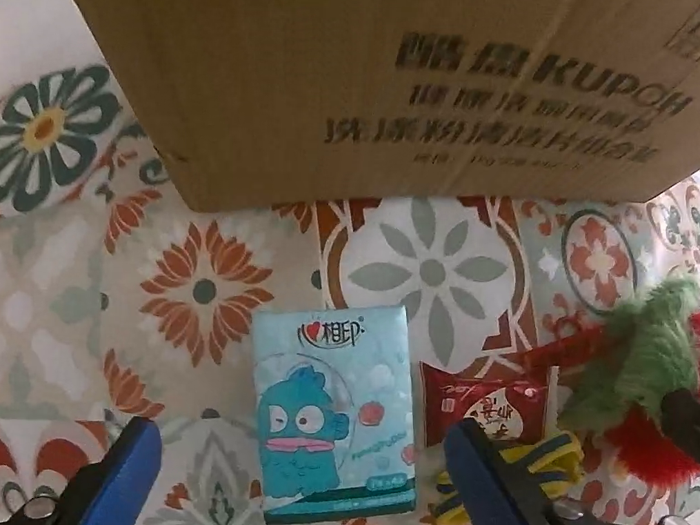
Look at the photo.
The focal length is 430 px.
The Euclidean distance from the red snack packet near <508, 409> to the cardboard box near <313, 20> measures five inches.
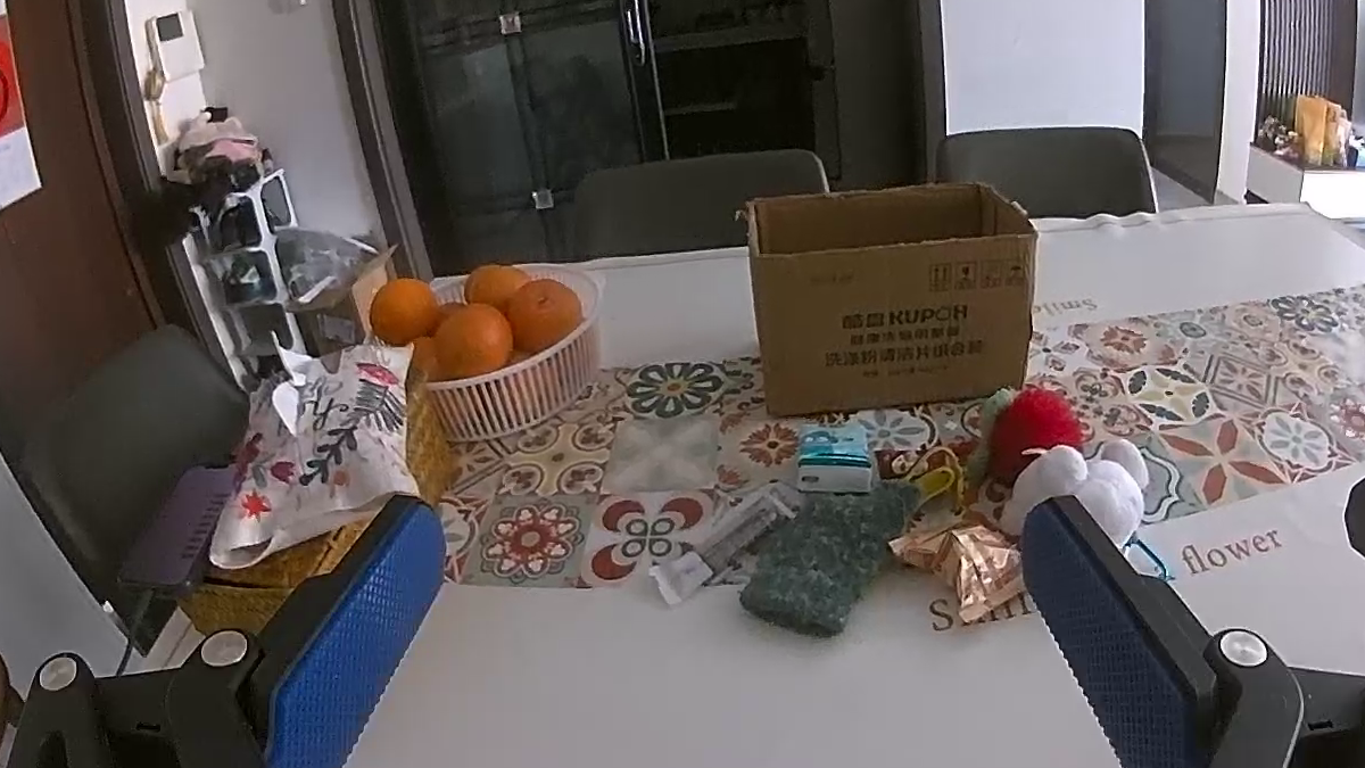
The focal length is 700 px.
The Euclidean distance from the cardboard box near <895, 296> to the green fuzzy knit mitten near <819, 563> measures nine inches.
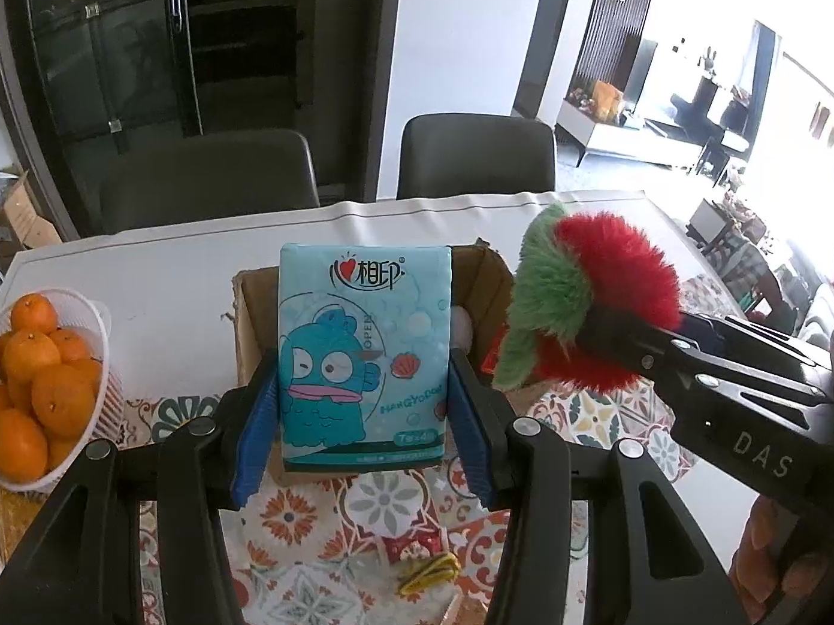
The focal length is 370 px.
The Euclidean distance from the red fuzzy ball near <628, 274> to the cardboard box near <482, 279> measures ten inches.
